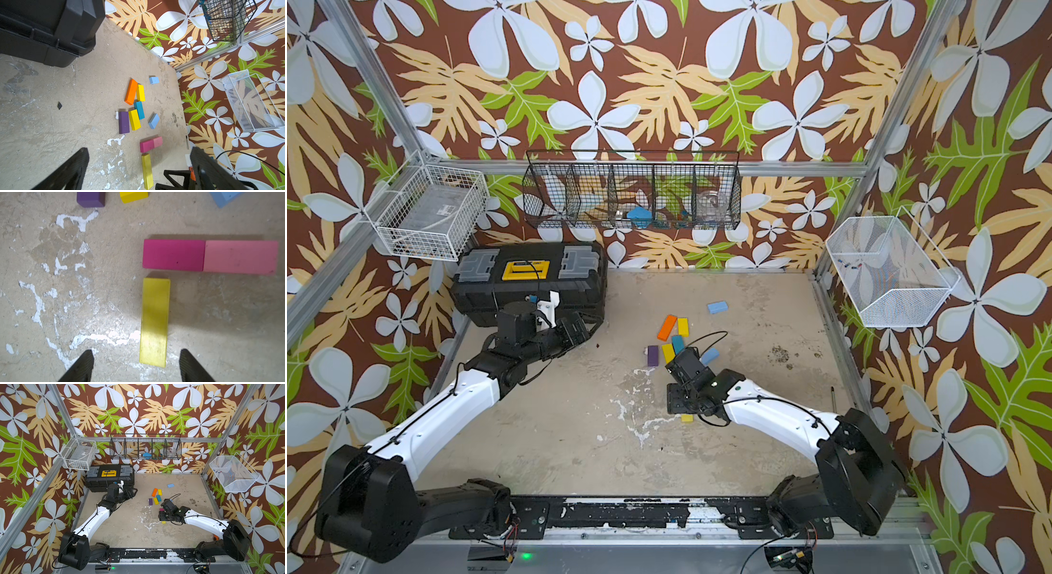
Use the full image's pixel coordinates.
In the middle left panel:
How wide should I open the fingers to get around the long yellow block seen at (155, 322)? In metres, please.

0.028 metres

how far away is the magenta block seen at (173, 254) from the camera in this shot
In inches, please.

5.2 inches

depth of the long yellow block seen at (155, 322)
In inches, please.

5.5 inches

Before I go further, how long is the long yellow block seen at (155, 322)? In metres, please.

0.089 metres

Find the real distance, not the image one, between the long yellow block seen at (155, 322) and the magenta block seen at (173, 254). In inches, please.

2.7 inches

